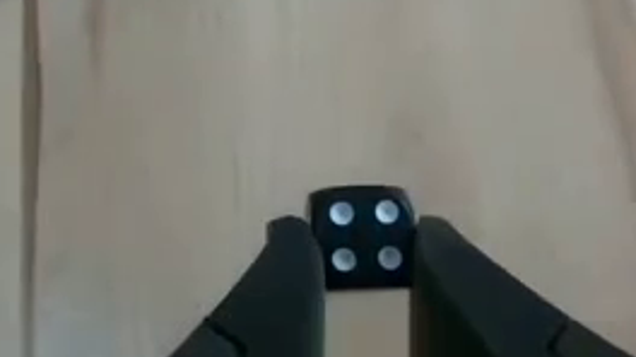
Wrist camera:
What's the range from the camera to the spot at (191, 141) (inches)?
I'd estimate 6.0 inches.
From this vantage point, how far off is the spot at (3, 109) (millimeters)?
Somewhere near 149 millimeters.
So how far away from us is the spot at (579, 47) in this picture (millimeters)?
Looks like 171 millimeters.
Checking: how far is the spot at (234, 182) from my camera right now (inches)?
It's 6.0 inches away.
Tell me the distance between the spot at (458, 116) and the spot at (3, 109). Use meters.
Just about 0.090 meters.
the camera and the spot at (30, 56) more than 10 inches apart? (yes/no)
No.
